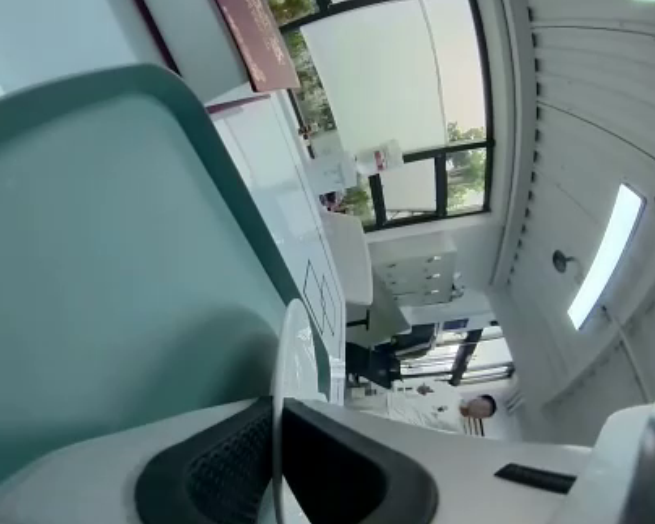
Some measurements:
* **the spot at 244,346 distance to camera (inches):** 5.7
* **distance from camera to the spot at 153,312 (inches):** 3.2
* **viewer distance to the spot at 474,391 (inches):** 215.8
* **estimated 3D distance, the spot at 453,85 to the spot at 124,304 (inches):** 130.0
